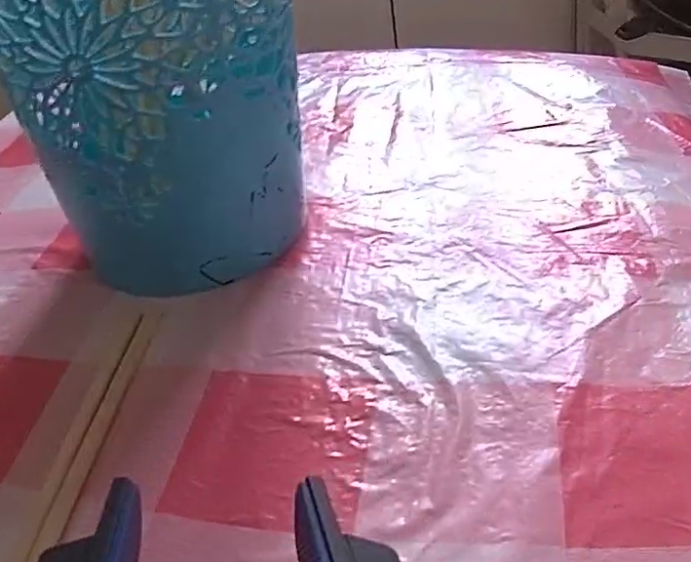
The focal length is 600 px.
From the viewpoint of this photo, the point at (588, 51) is 105.2 cm away.
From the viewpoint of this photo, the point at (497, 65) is 40.8 cm away.
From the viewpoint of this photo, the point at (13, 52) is 16.2 cm away.
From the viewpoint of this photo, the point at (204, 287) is 22.9 cm away.
